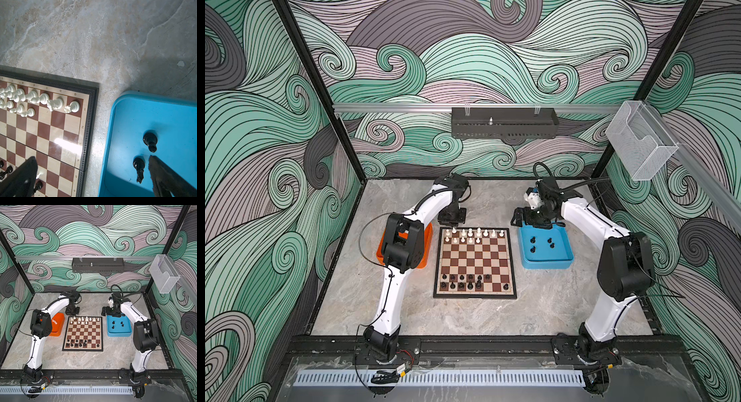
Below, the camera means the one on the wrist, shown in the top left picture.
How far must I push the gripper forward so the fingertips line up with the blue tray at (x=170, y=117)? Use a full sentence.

The remaining forward travel before the fingers are even with the blue tray at (x=170, y=117) is 0.071 meters.

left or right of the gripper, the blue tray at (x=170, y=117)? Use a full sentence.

To center on the blue tray at (x=170, y=117), the arm must translate right.

